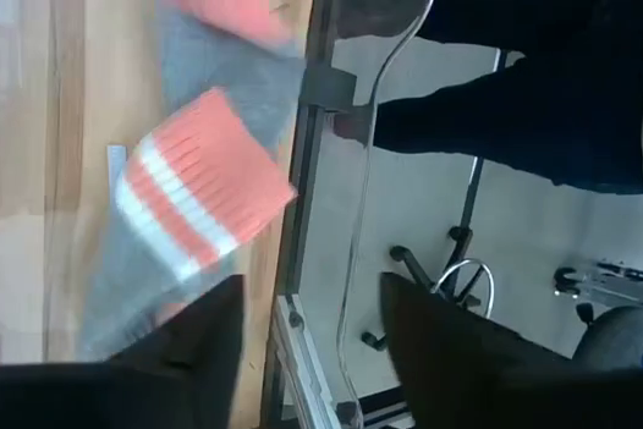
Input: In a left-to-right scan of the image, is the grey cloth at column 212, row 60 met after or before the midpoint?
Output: Before
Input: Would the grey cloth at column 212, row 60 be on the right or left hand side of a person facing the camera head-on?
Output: Right
